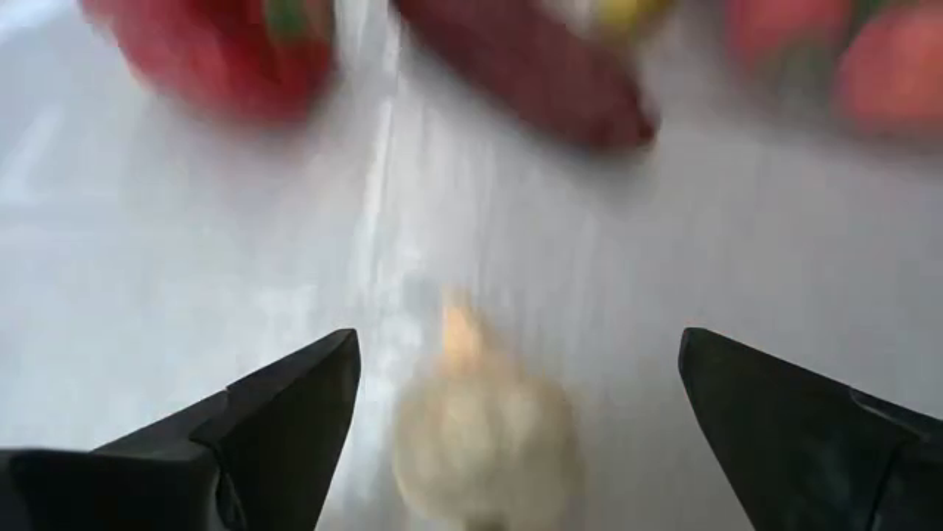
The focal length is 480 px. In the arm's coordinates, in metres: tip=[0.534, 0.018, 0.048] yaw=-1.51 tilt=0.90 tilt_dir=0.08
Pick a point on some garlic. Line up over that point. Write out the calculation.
Garlic: at (479, 428)
Going straight down, the gripper lands at: (512, 404)
Gap right in the picture ≈ -0.010 m
Gap up in the picture ≈ -0.006 m
Picture right, in the arm's axes = (cos(yaw), sin(yaw)) = (cos(-1.51), sin(-1.51)) = (0.061, -0.998)
Picture up, in the arm's axes = (-sin(yaw), cos(yaw)) = (0.998, 0.061)
Move = gap right × picture right + gap up × picture up = -0.010 × (0.061, -0.998) + (-0.006) × (0.998, 0.061) = (-0.007, 0.010) m
Goal = tip + move = (0.534, 0.018) + (-0.007, 0.010) = (0.527, 0.028) m
Length of the move = √((-0.007)² + 0.010²) = 0.012 m
Lined up already (within 0.02 m)? 0.012 < 0.02, so yes
